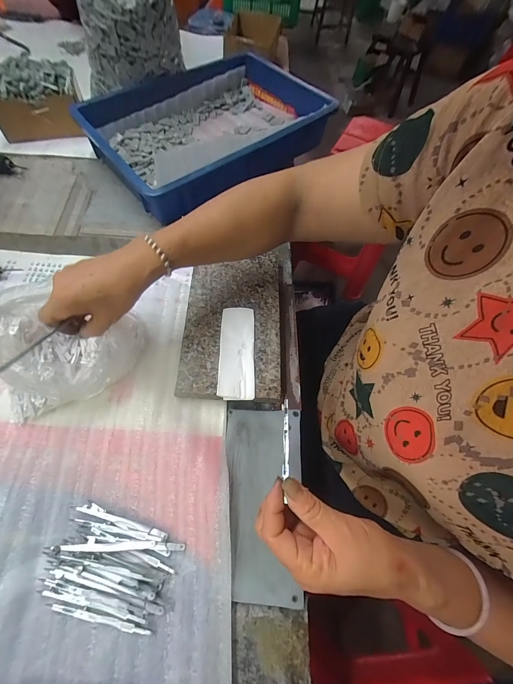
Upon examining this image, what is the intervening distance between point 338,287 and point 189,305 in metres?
0.99

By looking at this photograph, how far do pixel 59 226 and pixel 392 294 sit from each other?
0.55m

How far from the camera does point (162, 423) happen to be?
340mm

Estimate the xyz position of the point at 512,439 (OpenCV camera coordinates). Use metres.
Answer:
(0.173, 0.068, 0.203)

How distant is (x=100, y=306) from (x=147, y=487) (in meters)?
0.21

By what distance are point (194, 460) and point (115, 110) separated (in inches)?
26.59

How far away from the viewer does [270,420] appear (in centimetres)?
36.0

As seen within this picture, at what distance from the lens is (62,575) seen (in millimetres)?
257

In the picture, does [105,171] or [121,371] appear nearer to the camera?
[121,371]

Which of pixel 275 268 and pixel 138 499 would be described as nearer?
pixel 138 499

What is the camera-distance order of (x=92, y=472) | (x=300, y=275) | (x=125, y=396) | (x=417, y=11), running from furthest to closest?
(x=417, y=11)
(x=300, y=275)
(x=125, y=396)
(x=92, y=472)

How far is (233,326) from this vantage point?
0.40 m

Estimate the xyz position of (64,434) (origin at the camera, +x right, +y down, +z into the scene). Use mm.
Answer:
(-243, 117, 335)

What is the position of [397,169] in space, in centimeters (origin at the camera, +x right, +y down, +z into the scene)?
(11.4, -14.1, 25.2)

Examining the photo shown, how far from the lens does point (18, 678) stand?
22.9 centimetres

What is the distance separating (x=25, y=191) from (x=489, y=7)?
102.81 inches

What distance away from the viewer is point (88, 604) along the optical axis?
0.838 ft

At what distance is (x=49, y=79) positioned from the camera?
1.842ft

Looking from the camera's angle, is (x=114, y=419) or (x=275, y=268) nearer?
(x=114, y=419)

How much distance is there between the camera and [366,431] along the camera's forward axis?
0.32 metres

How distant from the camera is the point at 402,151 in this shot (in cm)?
25.0

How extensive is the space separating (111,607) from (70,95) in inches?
32.57

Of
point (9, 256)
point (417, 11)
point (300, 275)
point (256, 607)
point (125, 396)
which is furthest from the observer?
point (417, 11)
